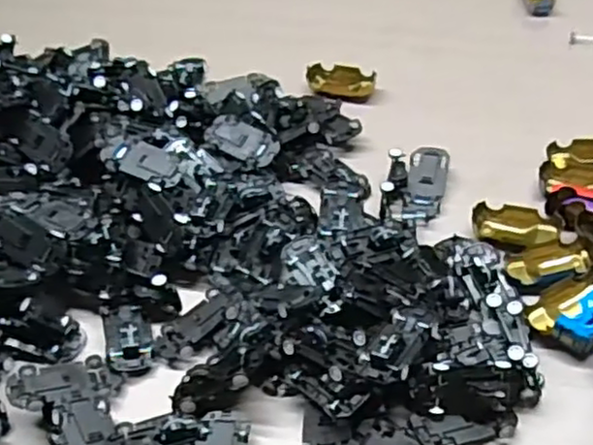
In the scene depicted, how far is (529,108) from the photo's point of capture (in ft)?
1.972

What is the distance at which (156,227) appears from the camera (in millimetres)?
507

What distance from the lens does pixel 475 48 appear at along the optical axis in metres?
0.679

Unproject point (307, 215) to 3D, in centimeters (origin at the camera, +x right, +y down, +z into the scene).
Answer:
(1.1, -0.4, 51.7)

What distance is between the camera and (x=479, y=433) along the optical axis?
378 mm

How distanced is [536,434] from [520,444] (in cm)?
1.2

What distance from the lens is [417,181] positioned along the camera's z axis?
53.4cm

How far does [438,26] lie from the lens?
712 millimetres

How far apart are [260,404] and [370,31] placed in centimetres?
43.9

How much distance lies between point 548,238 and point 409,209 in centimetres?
10.7

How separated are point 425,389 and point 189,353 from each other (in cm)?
16.0

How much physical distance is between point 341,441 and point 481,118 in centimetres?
33.0

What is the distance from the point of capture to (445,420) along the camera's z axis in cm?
38.2

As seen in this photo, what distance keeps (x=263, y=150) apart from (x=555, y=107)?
0.263 meters

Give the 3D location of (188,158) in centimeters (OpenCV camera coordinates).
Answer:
(-8.0, -4.7, 54.9)

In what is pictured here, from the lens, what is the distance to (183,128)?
0.597 metres

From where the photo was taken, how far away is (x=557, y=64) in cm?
64.2

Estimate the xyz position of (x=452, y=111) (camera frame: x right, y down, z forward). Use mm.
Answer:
(139, -97, 605)
